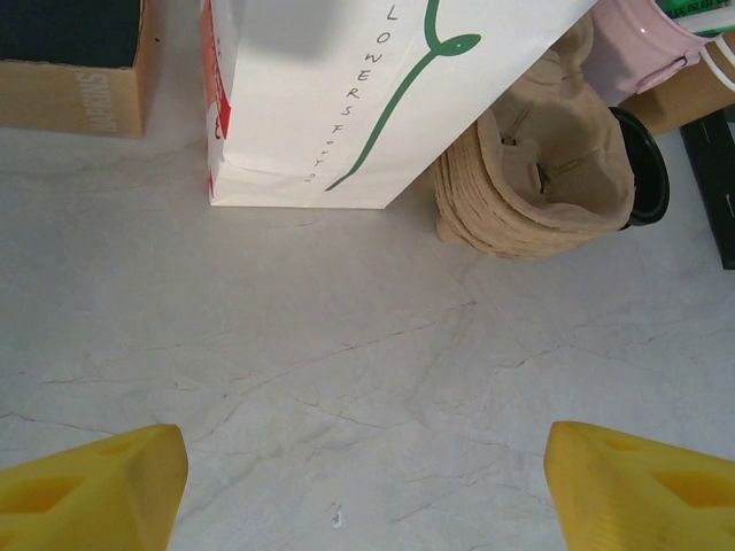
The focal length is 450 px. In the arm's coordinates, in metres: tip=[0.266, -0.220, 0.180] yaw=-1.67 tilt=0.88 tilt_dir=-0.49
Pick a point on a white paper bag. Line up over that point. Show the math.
White paper bag: pixel (345, 92)
Going straight down, the gripper lands at: (235, 441)
Gap right in the picture ≈ 0.011 m
Gap up in the picture ≈ 0.126 m
Picture right, in the arm's axes = (cos(yaw), sin(yaw)) = (cos(-1.67), sin(-1.67)) = (-0.099, -0.995)
Picture up, in the arm's axes = (-sin(yaw), cos(yaw)) = (0.995, -0.099)
Move = gap right × picture right + gap up × picture up = 0.011 × (-0.099, -0.995) + 0.126 × (0.995, -0.099) = (0.124, -0.023) m
New position = tip + move = (0.266, -0.220) + (0.124, -0.023) = (0.390, -0.243) m
Distance to move = √(0.124² + (-0.023)²) = 0.126 m
Lined up before moving (within 0.02 m)? 0.126 ≥ 0.02, so no
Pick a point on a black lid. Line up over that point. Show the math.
Black lid: pixel (643, 172)
Going straight down, the gripper lands at: (235, 441)
Gap right in the picture ≈ 0.289 m
Gap up in the picture ≈ 0.196 m
Picture right, in the arm's axes = (cos(yaw), sin(yaw)) = (cos(-1.67), sin(-1.67)) = (-0.099, -0.995)
Picture up, in the arm's axes = (-sin(yaw), cos(yaw)) = (0.995, -0.099)
Move = gap right × picture right + gap up × picture up = 0.289 × (-0.099, -0.995) + 0.196 × (0.995, -0.099) = (0.166, -0.307) m
New position = tip + move = (0.266, -0.220) + (0.166, -0.307) = (0.432, -0.527) m
Distance to move = √(0.166² + (-0.307)²) = 0.349 m
Lined up before moving (within 0.02 m)? 0.349 ≥ 0.02, so no
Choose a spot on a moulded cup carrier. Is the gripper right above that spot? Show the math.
Moulded cup carrier: pixel (540, 172)
Going straight down, the gripper lands at: (235, 441)
Gap right in the picture ≈ 0.173 m
Gap up in the picture ≈ 0.166 m
Picture right, in the arm's axes = (cos(yaw), sin(yaw)) = (cos(-1.67), sin(-1.67)) = (-0.099, -0.995)
Picture up, in the arm's axes = (-sin(yaw), cos(yaw)) = (0.995, -0.099)
Move = gap right × picture right + gap up × picture up = 0.173 × (-0.099, -0.995) + 0.166 × (0.995, -0.099) = (0.148, -0.189) m
New position = tip + move = (0.266, -0.220) + (0.148, -0.189) = (0.414, -0.409) m
Distance to move = √(0.148² + (-0.189)²) = 0.240 m
Lined up (within 0.02 m)? 0.240 ≥ 0.02, so no
